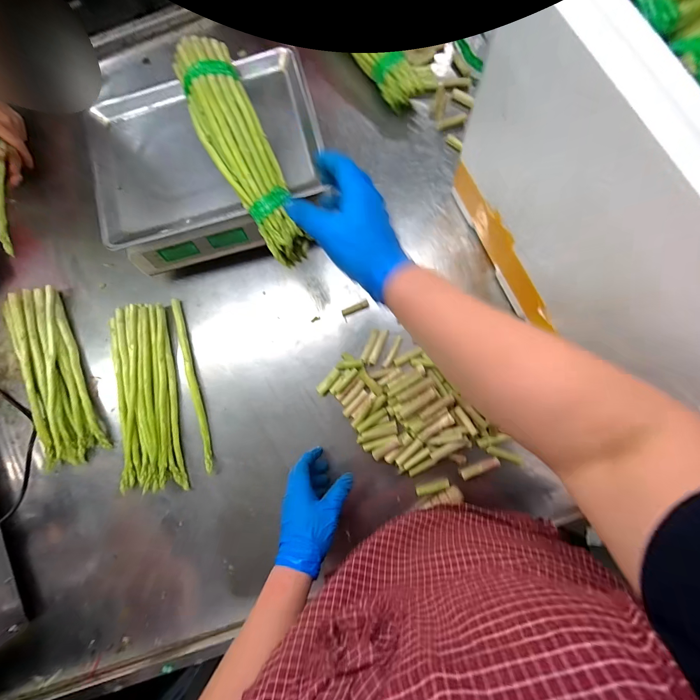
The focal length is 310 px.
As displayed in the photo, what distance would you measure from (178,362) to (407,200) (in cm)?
48.9

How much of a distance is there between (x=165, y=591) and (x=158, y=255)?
1.774ft

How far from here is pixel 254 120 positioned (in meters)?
0.40

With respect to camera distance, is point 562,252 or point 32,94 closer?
point 562,252

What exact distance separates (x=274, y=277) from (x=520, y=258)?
0.38 meters

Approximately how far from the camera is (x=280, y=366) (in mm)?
530

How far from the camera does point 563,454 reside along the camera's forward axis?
0.742 feet

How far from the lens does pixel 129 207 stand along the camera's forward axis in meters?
0.45

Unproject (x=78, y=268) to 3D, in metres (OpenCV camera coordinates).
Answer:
(-0.492, -0.148, 0.560)

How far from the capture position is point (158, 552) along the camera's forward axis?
51.7 cm

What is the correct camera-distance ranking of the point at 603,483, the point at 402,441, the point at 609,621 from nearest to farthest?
the point at 609,621 < the point at 603,483 < the point at 402,441

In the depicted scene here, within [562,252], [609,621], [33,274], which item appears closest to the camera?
[609,621]

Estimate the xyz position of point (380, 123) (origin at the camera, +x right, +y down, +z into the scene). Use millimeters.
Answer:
(56, -414, 571)

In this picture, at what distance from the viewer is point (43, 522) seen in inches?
21.23

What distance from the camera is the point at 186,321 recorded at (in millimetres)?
542

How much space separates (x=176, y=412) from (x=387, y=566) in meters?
0.41

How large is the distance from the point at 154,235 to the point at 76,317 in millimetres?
249

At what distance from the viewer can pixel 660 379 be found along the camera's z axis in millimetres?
298

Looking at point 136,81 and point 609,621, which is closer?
point 609,621

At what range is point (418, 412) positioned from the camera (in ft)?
1.58

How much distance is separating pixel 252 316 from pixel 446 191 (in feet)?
1.32

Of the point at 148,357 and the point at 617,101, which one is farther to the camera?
the point at 148,357

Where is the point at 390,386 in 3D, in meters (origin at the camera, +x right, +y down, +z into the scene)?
(0.063, 0.057, 0.487)
